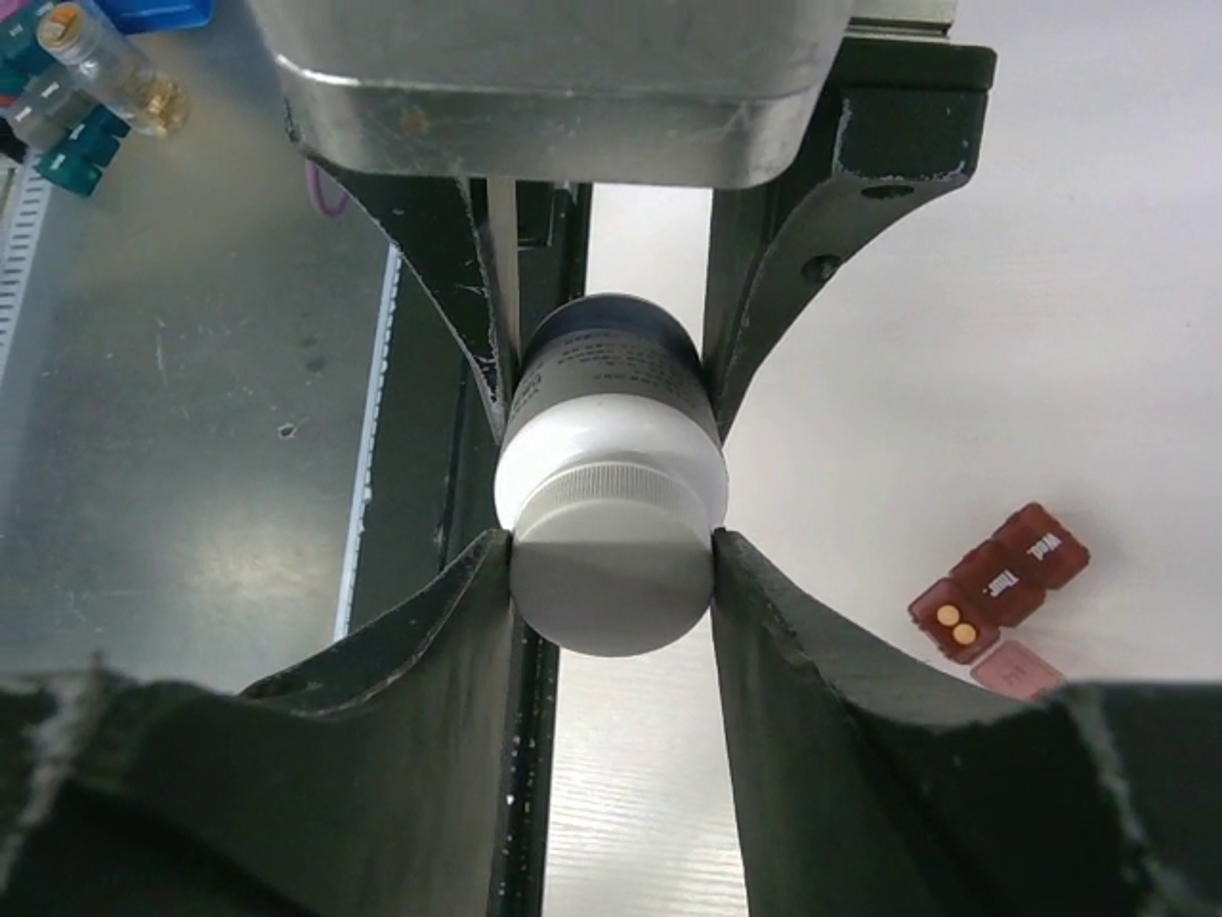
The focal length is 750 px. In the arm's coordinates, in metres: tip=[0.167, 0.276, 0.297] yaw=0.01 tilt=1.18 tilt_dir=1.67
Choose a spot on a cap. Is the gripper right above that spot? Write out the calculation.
Cap: pixel (613, 539)
Where the gripper would land: (613, 547)
Gap right in the image ≈ 0.002 m
Gap up in the image ≈ 0.000 m
Image right, in the arm's axes = (cos(yaw), sin(yaw)) = (cos(0.01), sin(0.01)) = (1.000, 0.010)
Image up, in the arm's axes = (-sin(yaw), cos(yaw)) = (-0.010, 1.000)
Move = gap right · image right + gap up · image up = 0.002 · (1.000, 0.010) + 0.000 · (-0.010, 1.000) = (0.002, 0.000) m
Goal = tip + move = (0.167, 0.276) + (0.002, 0.000) = (0.169, 0.276) m
Length of the move = √(0.002² + 0.000²) = 0.002 m
Lined up (within 0.02 m)? 0.002 < 0.02, so yes
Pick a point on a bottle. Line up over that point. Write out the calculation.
Bottle: pixel (613, 482)
Where the gripper would land: (613, 547)
Gap right in the image ≈ 0.003 m
Gap up in the image ≈ 0.010 m
Image right, in the arm's axes = (cos(yaw), sin(yaw)) = (cos(0.01), sin(0.01)) = (1.000, 0.010)
Image up, in the arm's axes = (-sin(yaw), cos(yaw)) = (-0.010, 1.000)
Move = gap right · image right + gap up · image up = 0.003 · (1.000, 0.010) + 0.010 · (-0.010, 1.000) = (0.003, 0.010) m
Goal = tip + move = (0.167, 0.276) + (0.003, 0.010) = (0.170, 0.286) m
Length of the move = √(0.003² + 0.010²) = 0.010 m
Lined up before moving (within 0.02 m)? 0.010 < 0.02, so yes
